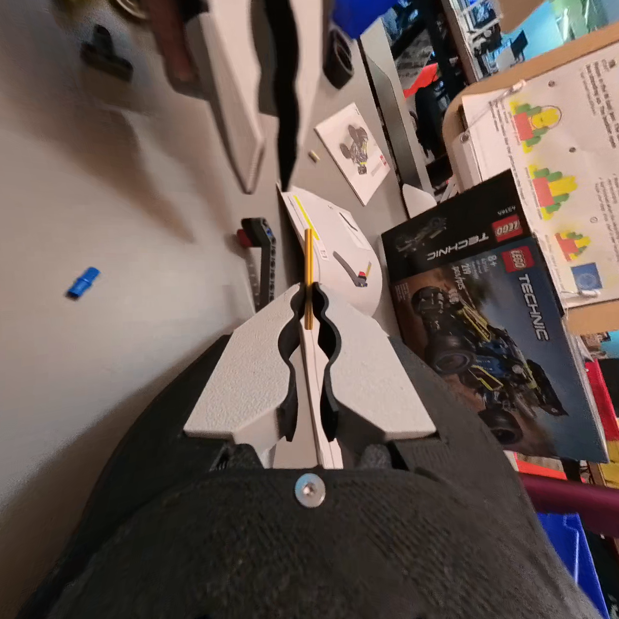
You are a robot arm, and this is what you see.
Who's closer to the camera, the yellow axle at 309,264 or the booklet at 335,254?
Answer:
The yellow axle.
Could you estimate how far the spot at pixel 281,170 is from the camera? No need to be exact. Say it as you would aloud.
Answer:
Sixteen centimetres.
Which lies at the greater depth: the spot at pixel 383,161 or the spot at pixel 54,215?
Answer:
The spot at pixel 383,161.
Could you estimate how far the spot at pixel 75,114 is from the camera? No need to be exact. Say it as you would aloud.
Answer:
Fourteen centimetres.
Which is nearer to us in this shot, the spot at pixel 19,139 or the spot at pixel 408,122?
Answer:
The spot at pixel 19,139.
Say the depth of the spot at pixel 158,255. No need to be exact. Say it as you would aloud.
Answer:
Fifteen centimetres.
